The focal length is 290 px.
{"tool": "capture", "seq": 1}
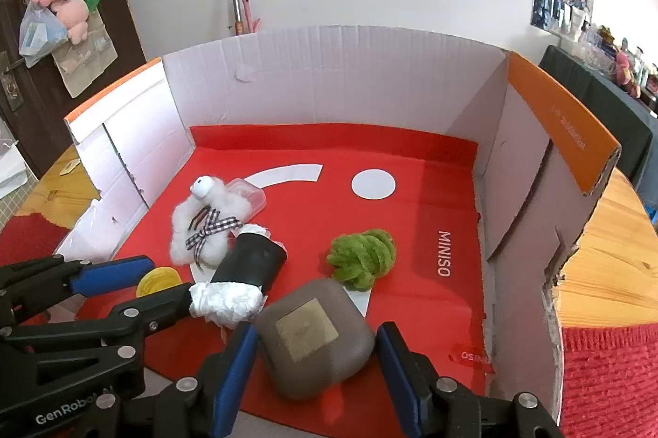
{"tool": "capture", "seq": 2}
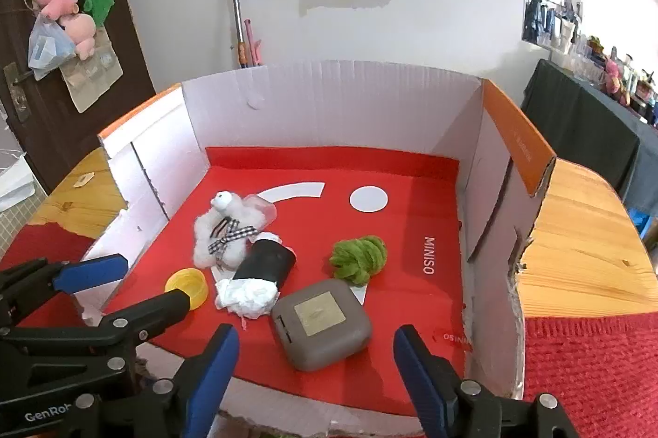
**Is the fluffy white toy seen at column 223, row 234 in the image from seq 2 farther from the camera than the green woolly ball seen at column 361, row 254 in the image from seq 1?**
Yep.

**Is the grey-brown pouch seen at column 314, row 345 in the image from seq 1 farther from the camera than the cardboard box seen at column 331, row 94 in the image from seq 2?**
Nope.

